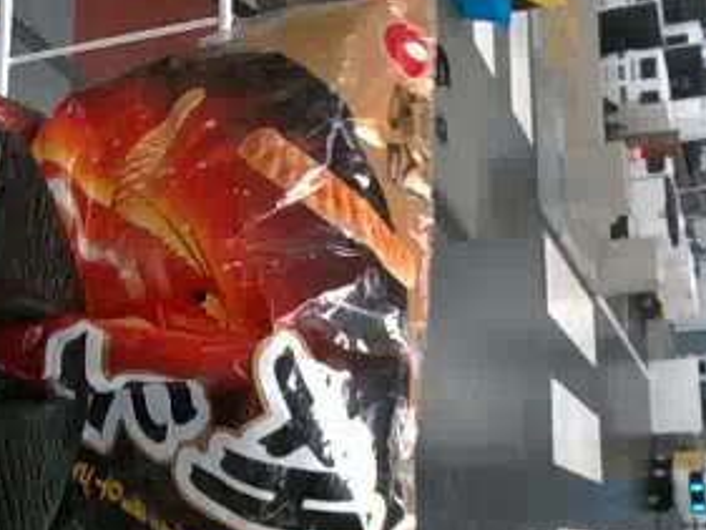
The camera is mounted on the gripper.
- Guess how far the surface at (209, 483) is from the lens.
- ~14 centimeters
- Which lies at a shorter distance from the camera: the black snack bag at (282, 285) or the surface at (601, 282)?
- the black snack bag at (282, 285)
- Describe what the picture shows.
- A shiny red and black bag with pictures of ridged snack sticks and large white-outlined lettering is seen close up, with a grey floor and a cluttered room in the background.
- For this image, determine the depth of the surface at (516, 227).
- ~510 centimeters
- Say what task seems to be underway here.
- A gripper seems to be picking up or handling a packaged snack bag.
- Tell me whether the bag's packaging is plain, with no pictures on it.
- No, it has pictures.
